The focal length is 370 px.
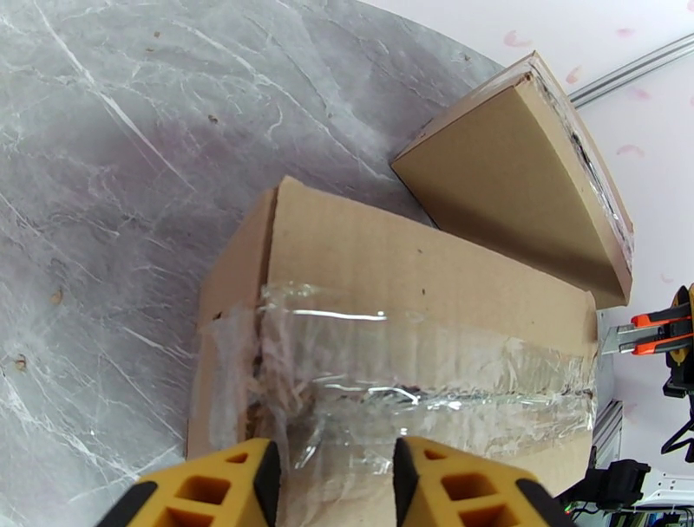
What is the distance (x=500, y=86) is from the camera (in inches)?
9.28

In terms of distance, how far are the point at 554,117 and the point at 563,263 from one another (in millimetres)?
132

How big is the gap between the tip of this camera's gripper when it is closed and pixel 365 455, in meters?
0.017

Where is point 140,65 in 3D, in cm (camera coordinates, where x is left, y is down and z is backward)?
(17.6, -18.3, -24.5)

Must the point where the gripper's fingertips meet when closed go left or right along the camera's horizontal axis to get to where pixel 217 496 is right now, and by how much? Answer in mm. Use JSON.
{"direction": "left", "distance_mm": 31}

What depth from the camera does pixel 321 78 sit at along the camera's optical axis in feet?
1.106

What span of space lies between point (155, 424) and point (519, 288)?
0.239 meters

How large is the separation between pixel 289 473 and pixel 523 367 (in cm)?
11.9

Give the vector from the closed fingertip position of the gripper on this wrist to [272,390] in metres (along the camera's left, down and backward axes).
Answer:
(0.021, -0.014, -0.010)

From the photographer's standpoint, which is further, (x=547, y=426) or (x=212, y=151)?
(x=212, y=151)

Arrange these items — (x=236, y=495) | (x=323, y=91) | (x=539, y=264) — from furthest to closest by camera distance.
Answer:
(x=323, y=91) → (x=539, y=264) → (x=236, y=495)

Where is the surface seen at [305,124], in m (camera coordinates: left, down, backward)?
(0.030, -0.136, -0.316)

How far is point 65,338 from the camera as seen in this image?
7.47 inches

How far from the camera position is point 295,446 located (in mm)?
96

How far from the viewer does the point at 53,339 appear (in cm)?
18.4

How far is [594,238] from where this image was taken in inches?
9.72

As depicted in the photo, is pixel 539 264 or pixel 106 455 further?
pixel 539 264

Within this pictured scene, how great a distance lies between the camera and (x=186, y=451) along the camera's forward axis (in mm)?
216

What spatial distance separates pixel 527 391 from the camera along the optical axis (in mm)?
152

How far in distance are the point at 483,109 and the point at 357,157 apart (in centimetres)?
13.5

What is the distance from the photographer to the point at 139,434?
0.202m

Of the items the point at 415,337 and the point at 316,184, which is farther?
the point at 316,184

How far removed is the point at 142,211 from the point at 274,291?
18.3 cm

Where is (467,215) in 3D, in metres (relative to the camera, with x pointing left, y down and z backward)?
(-0.122, -0.054, -0.330)

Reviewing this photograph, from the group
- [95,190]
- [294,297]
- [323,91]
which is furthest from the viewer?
[323,91]

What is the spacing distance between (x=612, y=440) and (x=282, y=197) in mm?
857

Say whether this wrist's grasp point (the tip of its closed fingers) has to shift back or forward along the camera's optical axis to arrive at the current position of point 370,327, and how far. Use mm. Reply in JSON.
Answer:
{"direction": "forward", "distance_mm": 26}
